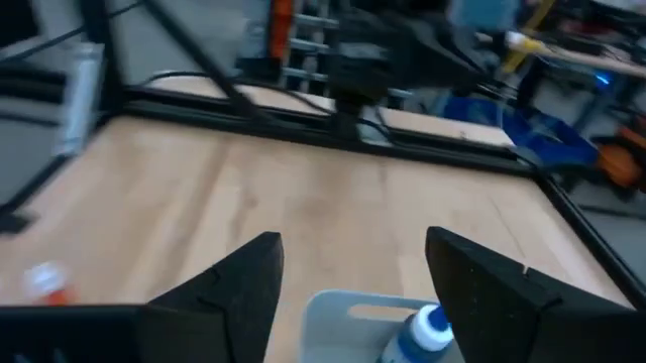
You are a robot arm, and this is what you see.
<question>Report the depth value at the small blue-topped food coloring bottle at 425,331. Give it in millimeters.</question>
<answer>226 mm</answer>
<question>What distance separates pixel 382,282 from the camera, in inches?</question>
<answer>14.3 in</answer>
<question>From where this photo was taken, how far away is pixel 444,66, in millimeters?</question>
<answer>278 mm</answer>
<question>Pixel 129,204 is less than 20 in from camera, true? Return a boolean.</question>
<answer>true</answer>
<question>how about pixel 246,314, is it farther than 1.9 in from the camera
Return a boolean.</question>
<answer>true</answer>
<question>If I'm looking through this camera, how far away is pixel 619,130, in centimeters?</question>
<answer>225.7 cm</answer>
